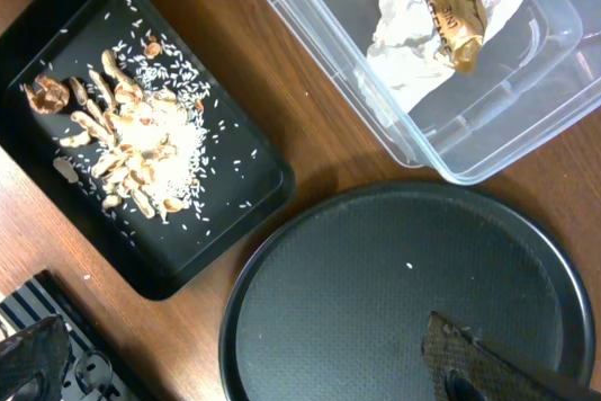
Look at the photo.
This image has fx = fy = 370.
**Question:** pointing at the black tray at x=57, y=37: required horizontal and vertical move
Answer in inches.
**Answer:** left 7.2in, then up 2.5in

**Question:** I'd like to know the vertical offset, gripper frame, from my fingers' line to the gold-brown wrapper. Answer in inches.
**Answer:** up 2.7in

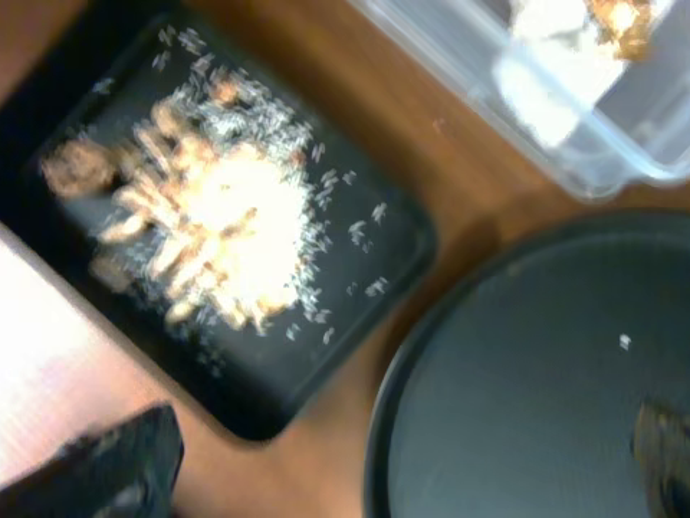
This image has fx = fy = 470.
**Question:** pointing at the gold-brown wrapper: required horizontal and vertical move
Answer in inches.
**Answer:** right 5.1in, then up 2.8in

